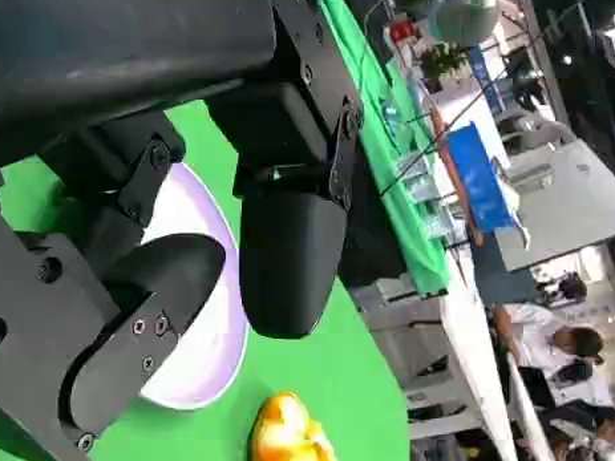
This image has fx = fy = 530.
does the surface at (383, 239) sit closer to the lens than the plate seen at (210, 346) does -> no
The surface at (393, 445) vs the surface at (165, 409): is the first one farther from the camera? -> yes
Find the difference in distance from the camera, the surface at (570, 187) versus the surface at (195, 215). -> approx. 44.4 inches
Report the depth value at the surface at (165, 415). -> approx. 13.7 inches
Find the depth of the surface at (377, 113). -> approx. 38.0 inches
